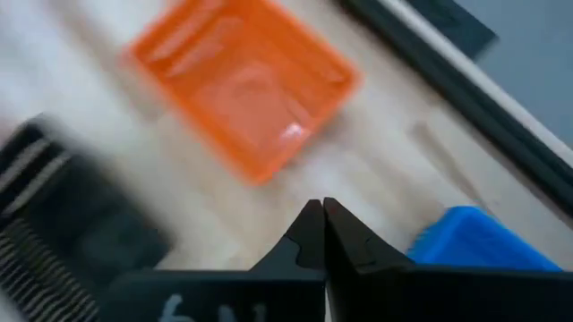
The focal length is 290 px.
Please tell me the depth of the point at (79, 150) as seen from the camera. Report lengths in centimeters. about 28.5cm
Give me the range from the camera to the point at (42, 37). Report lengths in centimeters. about 30.8cm
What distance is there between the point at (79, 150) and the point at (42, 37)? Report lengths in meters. about 0.137m
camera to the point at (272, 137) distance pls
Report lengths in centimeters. about 26.9cm
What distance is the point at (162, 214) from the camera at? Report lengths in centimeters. about 27.0cm
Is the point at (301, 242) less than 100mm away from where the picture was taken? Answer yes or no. yes
